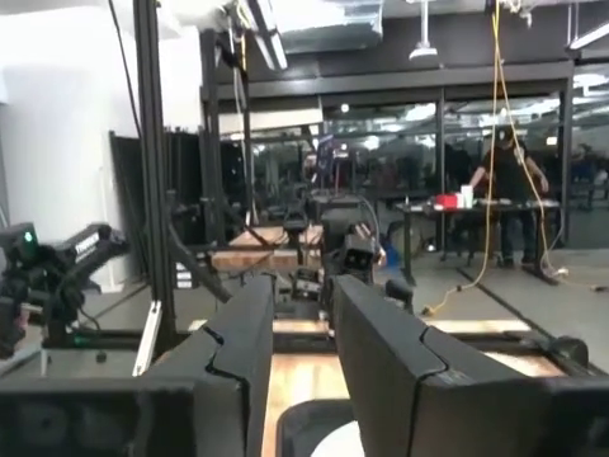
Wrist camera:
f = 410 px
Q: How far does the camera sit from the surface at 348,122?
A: About 15.4 feet.
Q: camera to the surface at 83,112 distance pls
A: About 13.8 feet.
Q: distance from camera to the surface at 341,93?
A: About 15.3 feet.
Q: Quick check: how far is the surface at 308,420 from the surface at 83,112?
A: About 15.0 feet.
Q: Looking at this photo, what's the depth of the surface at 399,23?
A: About 14.9 feet.
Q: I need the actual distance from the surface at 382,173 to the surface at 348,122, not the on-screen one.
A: About 2.3 feet.
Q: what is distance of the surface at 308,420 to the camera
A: About 1.9 feet.
